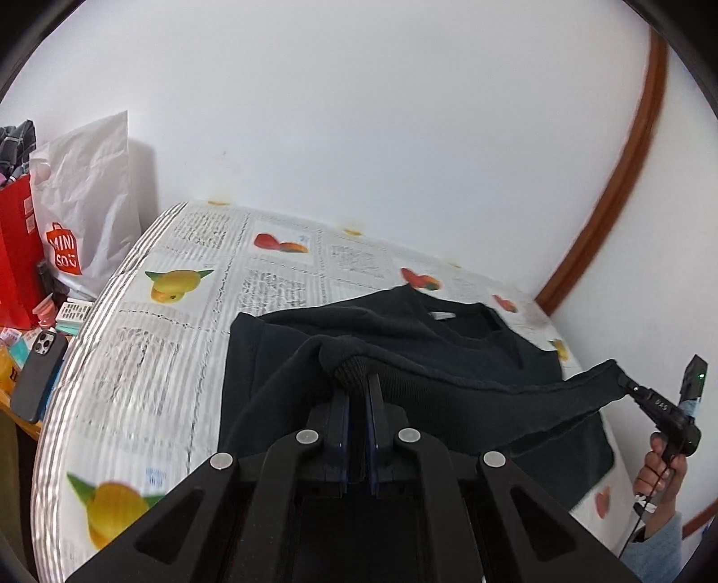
**Question:** dist the spot at (137, 288) to the fruit-print bed at (180, 314)? Reply in plain English.
**Answer:** Measured point to point, the spot at (137, 288) and the fruit-print bed at (180, 314) are 7.0 centimetres apart.

**Question:** When you look at this photo, can you tell me which of the two, the spot at (483, 370) or the fruit-print bed at (180, 314), is positioned farther away from the camera that took it? Reply in plain English.
**Answer:** When the spot at (483, 370) and the fruit-print bed at (180, 314) are compared by camera distance, the farther is the spot at (483, 370).

**Question:** Length of the straight line joining the spot at (284, 455) and the spot at (326, 425)? Reply in plain English.
**Answer:** Measured point to point, the spot at (284, 455) and the spot at (326, 425) are 1.9 centimetres apart.

**Question:** how much behind the spot at (270, 499) is the spot at (137, 288)
Reply in plain English.
**Answer:** The depth gap between the spot at (270, 499) and the farther spot at (137, 288) is 18.1 centimetres.

